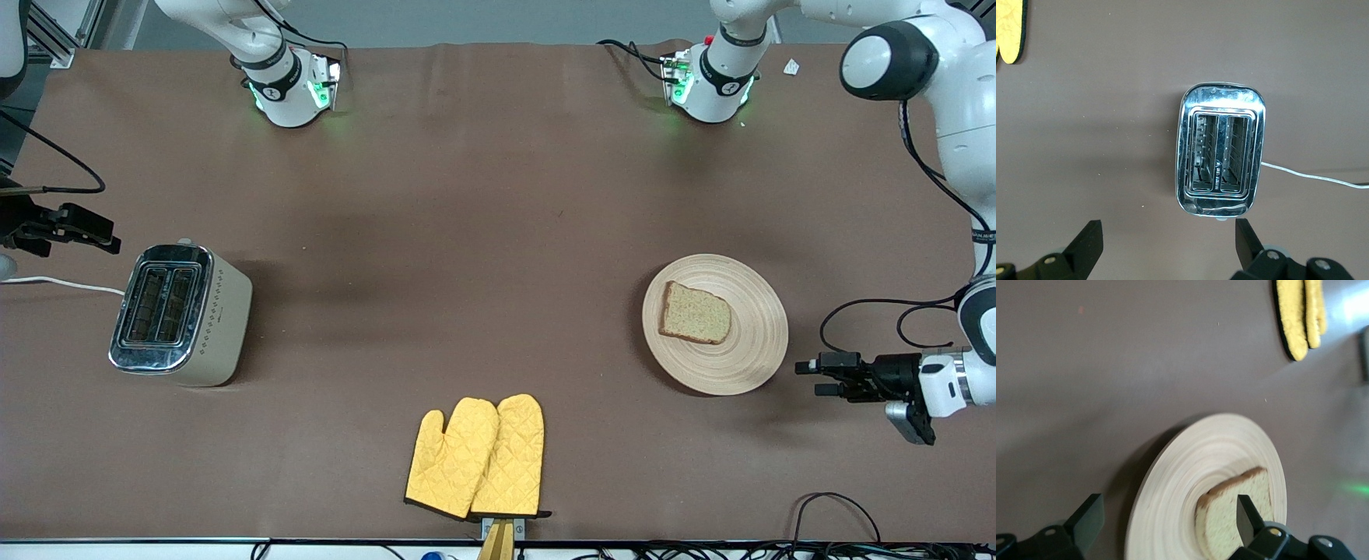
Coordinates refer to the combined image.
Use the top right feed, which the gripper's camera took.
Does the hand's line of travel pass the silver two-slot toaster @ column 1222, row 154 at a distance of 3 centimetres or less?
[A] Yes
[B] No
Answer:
B
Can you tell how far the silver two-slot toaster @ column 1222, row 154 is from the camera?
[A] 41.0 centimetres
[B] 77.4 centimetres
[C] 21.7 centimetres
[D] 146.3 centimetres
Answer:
A
